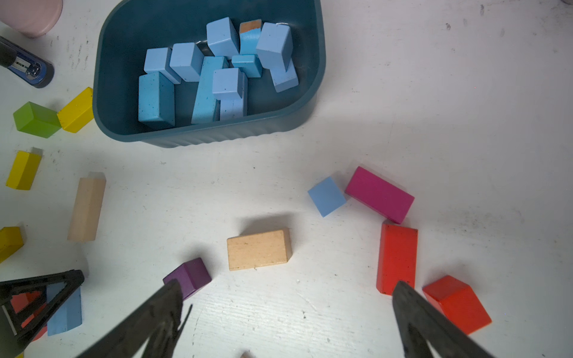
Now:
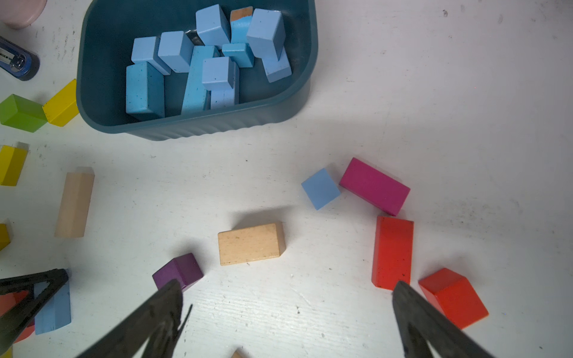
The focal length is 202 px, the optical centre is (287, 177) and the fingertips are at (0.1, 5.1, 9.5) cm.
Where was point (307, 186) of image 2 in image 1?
[314, 193]
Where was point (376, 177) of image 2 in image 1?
[381, 185]
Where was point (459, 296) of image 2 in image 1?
[462, 304]
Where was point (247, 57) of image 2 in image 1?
[255, 68]
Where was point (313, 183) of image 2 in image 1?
[320, 191]
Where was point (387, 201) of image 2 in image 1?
[392, 209]
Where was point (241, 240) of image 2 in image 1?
[249, 245]
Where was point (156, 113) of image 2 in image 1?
[167, 121]
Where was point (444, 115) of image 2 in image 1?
[447, 125]
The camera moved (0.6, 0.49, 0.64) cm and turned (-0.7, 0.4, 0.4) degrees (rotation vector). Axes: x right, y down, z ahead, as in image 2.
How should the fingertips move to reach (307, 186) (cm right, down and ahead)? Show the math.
Same point in image 1: (314, 193)
Lens distortion: small
With the camera's turn undone = (314, 193) rotated by (0.7, -0.4, -0.4) degrees = (313, 190)
Shift in x = 313 - 307 = 6 px, too small to triangulate
Estimated depth ≈ 20.6 cm
Right of the camera = (x - centre x) × depth / focal length = (307 - 287) × 20.6 / 202 = 2.0 cm
Down from the camera = (y - centre y) × depth / focal length = (186 - 177) × 20.6 / 202 = 0.9 cm
Offset = (right, down, depth) - fingertips = (2.0, 0.9, 20.6) - (0.1, 5.1, 9.5) = (1.9, -4.2, 11.1) cm
Would the fingertips close on that exact spot? no
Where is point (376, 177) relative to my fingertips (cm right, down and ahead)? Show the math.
Same point in image 1: (381, 185)
Lens distortion: small
With the camera's turn undone = (381, 185) rotated by (0.7, -0.4, -0.4) degrees = (379, 182)
Shift in y = 182 - 177 = 5 px, too small to triangulate
Estimated depth ≈ 19.7 cm
Right of the camera = (x - centre x) × depth / focal length = (376 - 287) × 19.7 / 202 = 8.7 cm
Down from the camera = (y - centre y) × depth / focal length = (177 - 177) × 19.7 / 202 = 0.0 cm
Offset = (right, down, depth) - fingertips = (8.7, 0.0, 19.7) - (0.1, 5.1, 9.5) = (8.6, -5.1, 10.2) cm
Would the fingertips close on that exact spot? no
